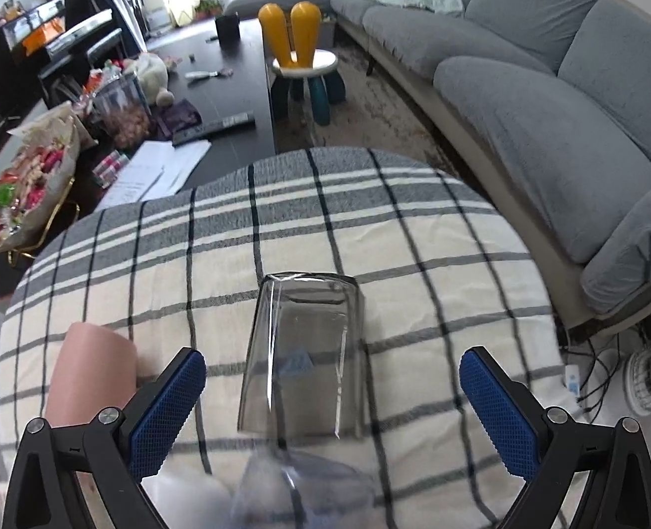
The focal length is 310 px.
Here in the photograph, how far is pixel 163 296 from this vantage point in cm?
23.0

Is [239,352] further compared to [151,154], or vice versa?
[151,154]

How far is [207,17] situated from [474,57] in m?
3.91

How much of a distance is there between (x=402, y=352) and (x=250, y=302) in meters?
0.12

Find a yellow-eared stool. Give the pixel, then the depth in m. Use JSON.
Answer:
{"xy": [303, 65], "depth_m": 0.959}

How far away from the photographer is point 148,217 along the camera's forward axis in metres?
0.28

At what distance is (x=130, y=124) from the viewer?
0.48 meters

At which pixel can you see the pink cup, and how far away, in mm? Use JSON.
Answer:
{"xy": [88, 383], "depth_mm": 138}

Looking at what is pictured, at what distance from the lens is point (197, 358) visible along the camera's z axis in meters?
0.10

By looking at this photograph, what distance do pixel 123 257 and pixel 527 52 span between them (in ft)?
4.99

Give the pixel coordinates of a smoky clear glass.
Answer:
(303, 358)

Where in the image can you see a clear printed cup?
[288, 508]

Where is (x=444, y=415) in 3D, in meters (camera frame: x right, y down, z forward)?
(0.078, 0.101, 0.176)

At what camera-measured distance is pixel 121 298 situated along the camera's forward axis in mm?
230

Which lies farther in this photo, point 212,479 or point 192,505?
point 212,479

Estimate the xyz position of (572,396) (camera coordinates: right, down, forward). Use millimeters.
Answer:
(197, 107, 169)

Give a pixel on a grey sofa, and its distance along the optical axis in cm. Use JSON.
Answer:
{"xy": [552, 69], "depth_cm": 80.6}

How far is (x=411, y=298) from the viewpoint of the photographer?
0.727 feet

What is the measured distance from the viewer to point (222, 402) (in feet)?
0.61

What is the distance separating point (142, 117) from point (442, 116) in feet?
2.76

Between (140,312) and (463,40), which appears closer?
(140,312)

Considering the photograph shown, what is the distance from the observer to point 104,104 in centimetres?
42.4
